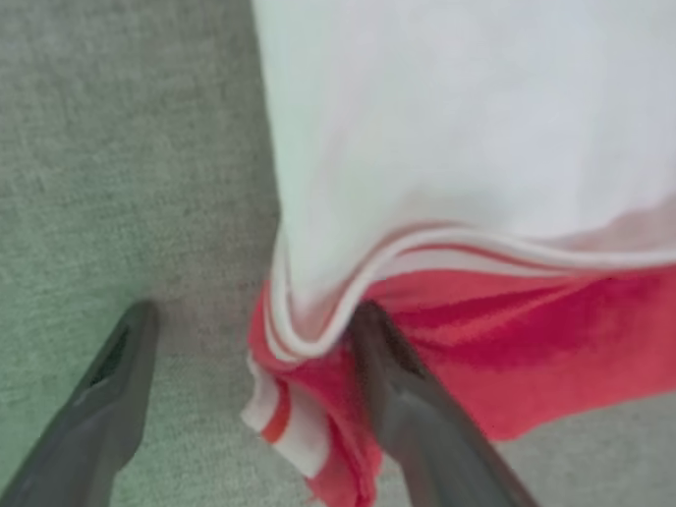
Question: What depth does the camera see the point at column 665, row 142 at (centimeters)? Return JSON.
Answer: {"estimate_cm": 11.9}

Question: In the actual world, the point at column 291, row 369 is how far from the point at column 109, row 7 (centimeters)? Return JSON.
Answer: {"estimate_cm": 8.5}

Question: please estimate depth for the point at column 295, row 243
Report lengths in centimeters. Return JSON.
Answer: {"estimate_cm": 9.7}

